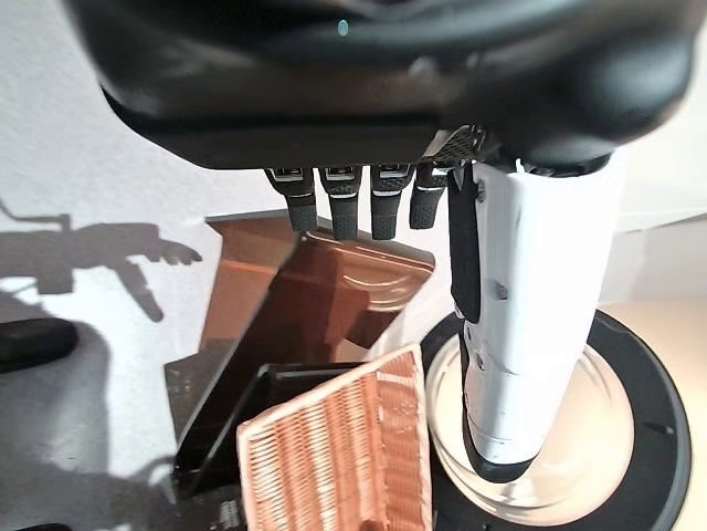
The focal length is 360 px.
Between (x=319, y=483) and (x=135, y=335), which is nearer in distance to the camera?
(x=319, y=483)

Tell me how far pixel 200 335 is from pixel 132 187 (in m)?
0.27

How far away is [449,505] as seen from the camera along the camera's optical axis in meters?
0.50

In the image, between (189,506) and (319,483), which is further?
(189,506)

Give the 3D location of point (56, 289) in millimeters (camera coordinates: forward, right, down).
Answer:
(489, -428, 41)

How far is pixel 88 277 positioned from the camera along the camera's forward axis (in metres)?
0.51

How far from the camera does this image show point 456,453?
49.5 cm

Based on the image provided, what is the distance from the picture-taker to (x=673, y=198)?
1472 mm

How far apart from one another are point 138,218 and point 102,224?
0.05 metres

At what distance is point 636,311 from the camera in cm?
100.8

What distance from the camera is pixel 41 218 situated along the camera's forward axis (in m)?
0.48

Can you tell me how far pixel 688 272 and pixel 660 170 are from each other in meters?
0.63

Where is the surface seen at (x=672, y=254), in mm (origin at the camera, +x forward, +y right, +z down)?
(1224, 1057, -16)

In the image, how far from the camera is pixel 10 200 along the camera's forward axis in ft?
1.51

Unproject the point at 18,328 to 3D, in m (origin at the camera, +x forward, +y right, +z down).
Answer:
(0.440, -0.435, 0.085)

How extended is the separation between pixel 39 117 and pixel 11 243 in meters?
0.18

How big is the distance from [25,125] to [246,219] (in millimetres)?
321

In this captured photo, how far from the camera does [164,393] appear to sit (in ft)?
1.87

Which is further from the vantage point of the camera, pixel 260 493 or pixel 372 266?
pixel 372 266

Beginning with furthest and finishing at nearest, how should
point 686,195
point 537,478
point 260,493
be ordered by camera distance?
point 686,195 > point 537,478 > point 260,493

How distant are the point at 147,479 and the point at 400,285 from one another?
1.613 feet

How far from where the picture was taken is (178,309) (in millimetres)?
596

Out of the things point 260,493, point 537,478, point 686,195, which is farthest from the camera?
point 686,195
